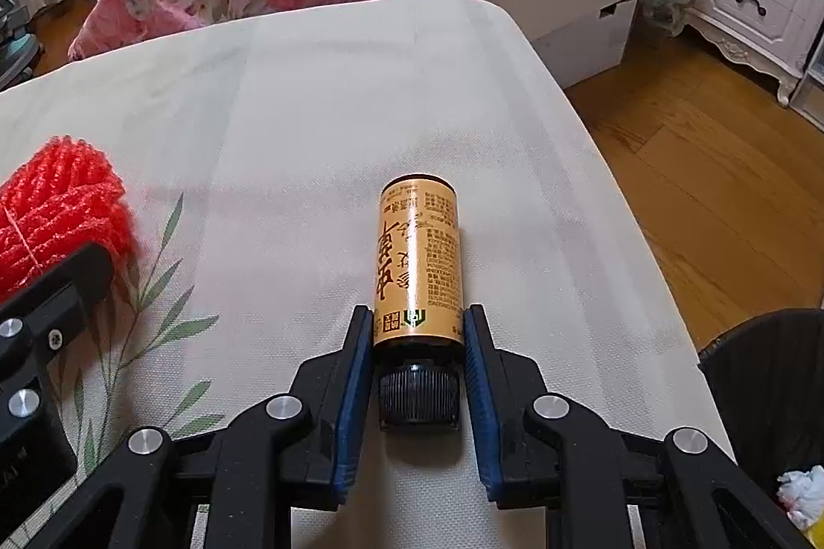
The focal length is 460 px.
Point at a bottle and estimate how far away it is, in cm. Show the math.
Position in the image: (420, 291)
Edges: (374, 302), (461, 302)
Span in pixels = 461 - 374 = 87 px
True span ~ 2.2 cm
Depth = focal length * true span / span in pixels = 460 * 2.2 / 87 = 11.6 cm
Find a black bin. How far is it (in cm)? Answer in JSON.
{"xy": [767, 378], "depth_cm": 19.8}
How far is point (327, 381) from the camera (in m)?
0.088
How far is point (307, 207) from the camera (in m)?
0.157
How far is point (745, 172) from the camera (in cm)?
103.6
